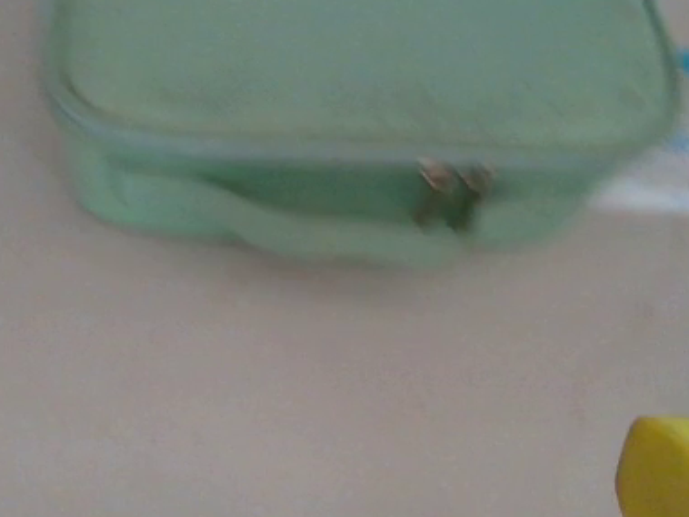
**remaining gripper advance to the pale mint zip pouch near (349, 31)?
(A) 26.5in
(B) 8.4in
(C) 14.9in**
B

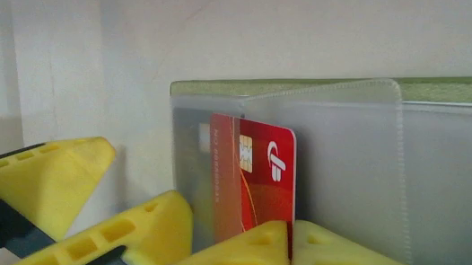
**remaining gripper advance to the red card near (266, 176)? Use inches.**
0.7in.

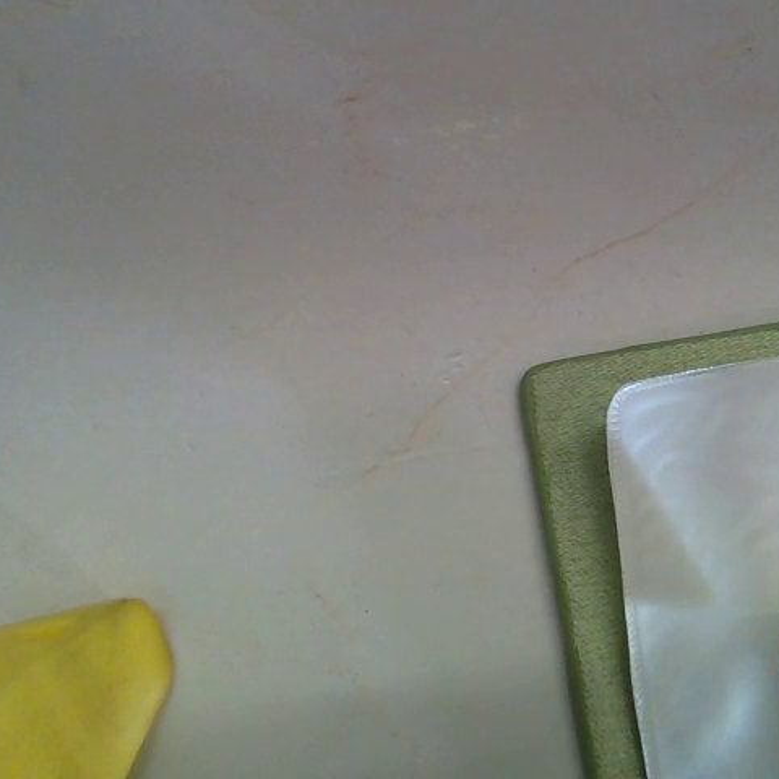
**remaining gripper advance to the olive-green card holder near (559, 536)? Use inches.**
0.5in.

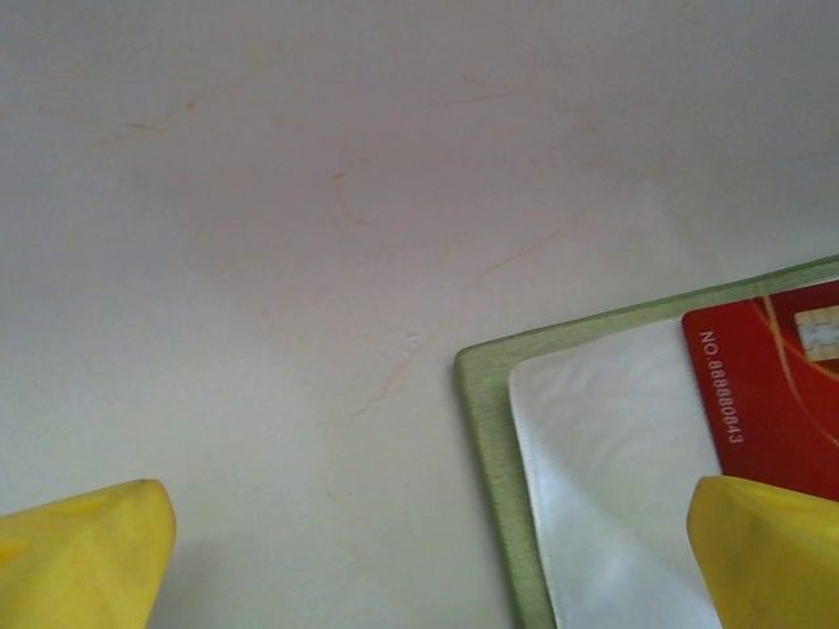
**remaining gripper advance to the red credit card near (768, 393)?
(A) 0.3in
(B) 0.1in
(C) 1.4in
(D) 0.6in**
C

